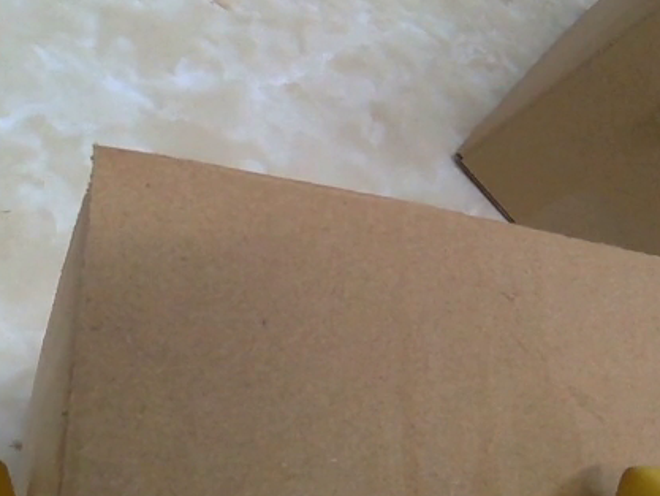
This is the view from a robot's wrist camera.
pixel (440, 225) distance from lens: 100 mm.
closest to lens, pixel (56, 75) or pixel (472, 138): Pixel (56, 75).
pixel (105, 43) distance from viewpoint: 273 mm.
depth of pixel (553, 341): 99 mm.
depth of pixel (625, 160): 285 mm.
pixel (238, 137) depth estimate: 286 mm.
